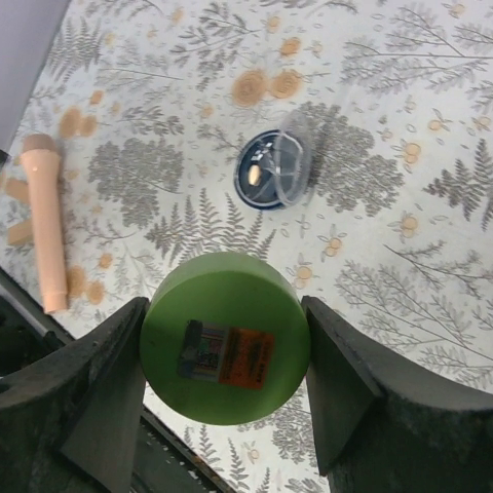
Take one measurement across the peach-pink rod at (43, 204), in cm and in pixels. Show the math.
Physical size ≈ 23.0 cm
Edge pixels: (39, 133), (49, 312)
Size in pixels = √((49 - 39)² + (312 - 133)²) = 179 px
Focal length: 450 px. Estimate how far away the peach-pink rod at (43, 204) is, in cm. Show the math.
Depth = focal length · physical size / size in pixels = 450 · 23.0 / 179 = 57.8 cm
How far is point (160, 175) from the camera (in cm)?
49.3
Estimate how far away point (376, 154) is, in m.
0.37
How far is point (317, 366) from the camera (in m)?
0.12
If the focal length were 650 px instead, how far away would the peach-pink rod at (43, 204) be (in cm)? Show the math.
Depth = focal length · physical size / size in pixels = 650 · 23.0 / 179 = 83.5 cm
